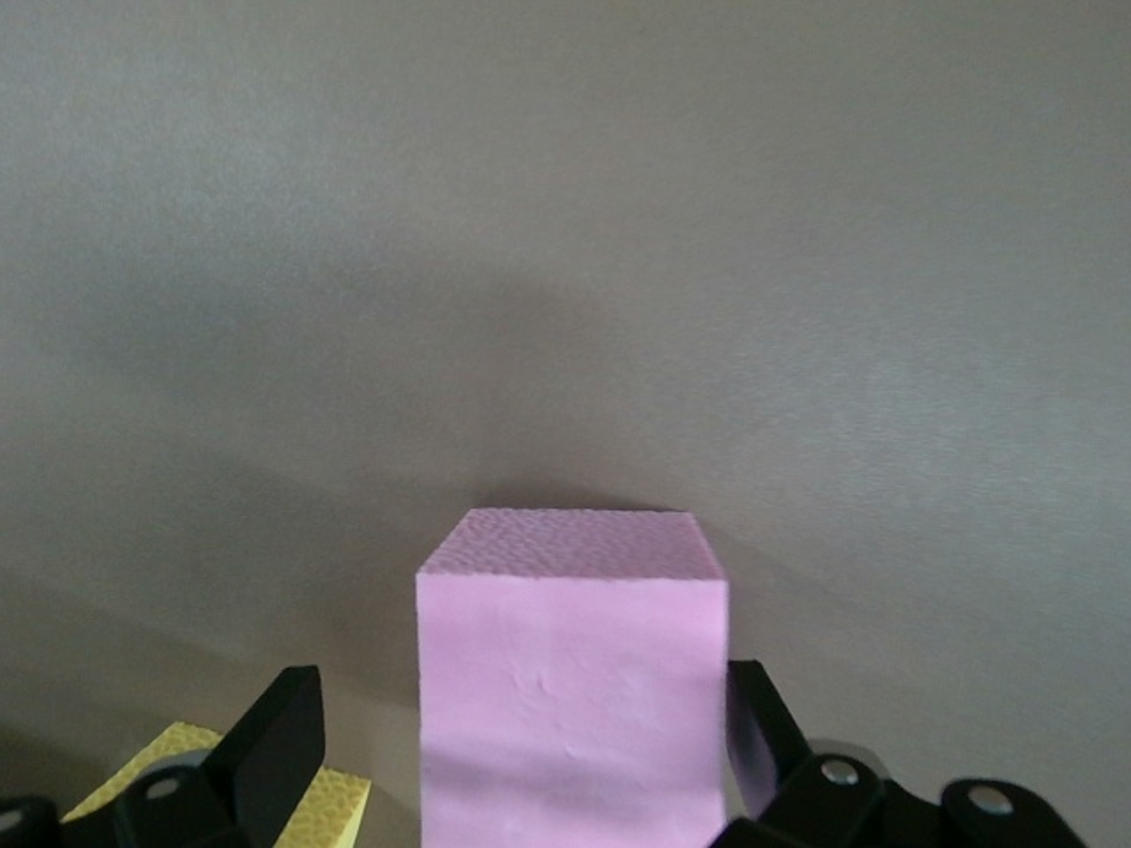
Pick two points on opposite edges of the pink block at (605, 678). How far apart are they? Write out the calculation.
Physical size: about 5.8 cm
Opposite edges: (421, 678), (723, 678)
Size in the image = 723 - 421 = 302 px
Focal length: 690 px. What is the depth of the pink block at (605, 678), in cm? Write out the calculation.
Distance from the camera = focal length * physical size / size in the image = 690 * 5.8 / 302 = 13.3 cm
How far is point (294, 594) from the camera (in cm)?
19.1
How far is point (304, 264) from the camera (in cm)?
18.4
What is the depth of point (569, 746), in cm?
13.2
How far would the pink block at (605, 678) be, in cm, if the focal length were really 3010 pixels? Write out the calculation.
Distance from the camera = focal length * physical size / size in the image = 3010 * 5.8 / 302 = 57.8 cm
